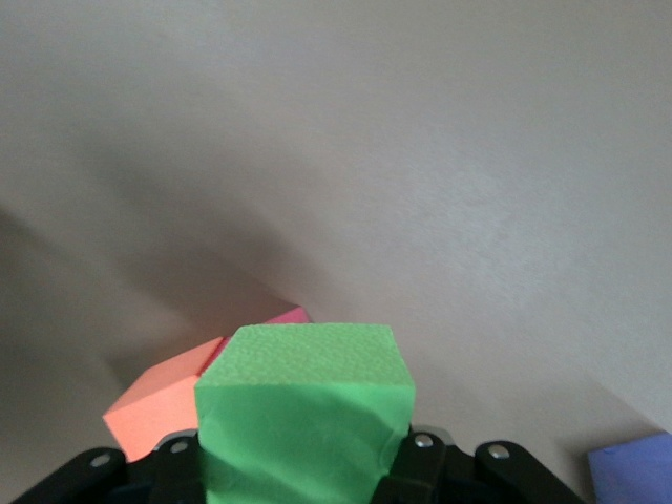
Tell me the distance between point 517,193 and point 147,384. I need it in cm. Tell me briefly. ~26.7 cm
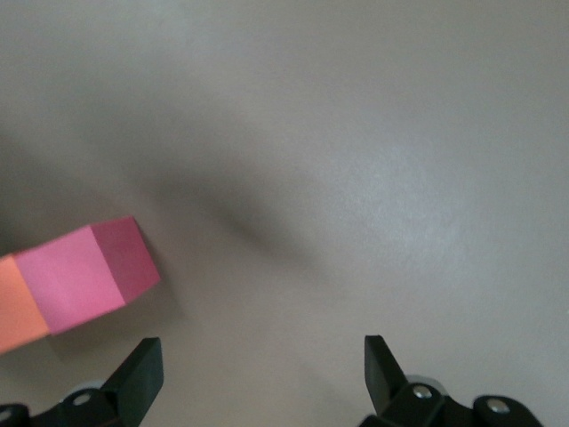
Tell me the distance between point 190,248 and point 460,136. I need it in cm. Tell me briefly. ~23.2 cm
